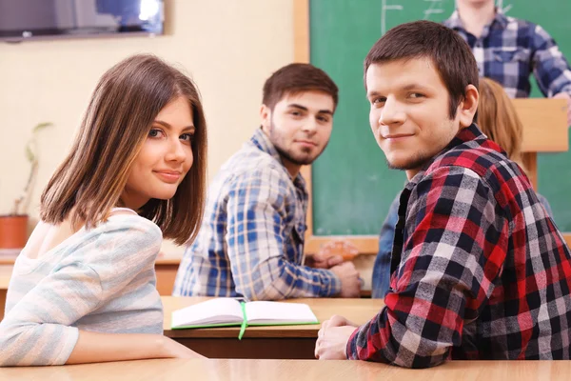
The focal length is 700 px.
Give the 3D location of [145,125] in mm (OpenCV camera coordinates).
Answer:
(-267, -124, 1322)

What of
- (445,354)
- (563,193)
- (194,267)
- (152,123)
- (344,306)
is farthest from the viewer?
(563,193)

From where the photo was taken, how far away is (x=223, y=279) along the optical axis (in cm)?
242

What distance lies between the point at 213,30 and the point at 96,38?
0.61 meters

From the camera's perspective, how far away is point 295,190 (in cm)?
252

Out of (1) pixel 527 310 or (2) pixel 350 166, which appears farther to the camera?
(2) pixel 350 166

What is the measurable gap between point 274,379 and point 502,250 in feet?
1.33

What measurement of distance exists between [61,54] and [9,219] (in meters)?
0.88

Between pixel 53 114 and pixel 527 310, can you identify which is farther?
pixel 53 114

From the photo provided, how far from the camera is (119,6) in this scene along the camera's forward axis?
348 centimetres

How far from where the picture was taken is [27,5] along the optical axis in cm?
356

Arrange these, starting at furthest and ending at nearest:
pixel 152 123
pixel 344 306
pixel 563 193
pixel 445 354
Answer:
pixel 563 193, pixel 344 306, pixel 152 123, pixel 445 354

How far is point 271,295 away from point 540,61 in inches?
72.7

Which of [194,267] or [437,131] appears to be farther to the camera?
[194,267]

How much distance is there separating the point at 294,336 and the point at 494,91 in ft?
3.85

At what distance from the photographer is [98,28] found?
350 cm

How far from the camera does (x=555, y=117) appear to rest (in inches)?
109

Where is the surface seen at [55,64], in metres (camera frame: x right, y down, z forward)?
(-1.19, -0.65, 3.59)

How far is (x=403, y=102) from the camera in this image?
124 centimetres

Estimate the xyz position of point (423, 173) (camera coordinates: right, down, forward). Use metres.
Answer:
(0.24, -0.03, 1.23)

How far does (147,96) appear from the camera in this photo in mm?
1346

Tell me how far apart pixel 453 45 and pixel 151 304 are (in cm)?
72

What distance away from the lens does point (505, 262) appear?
1.12 metres
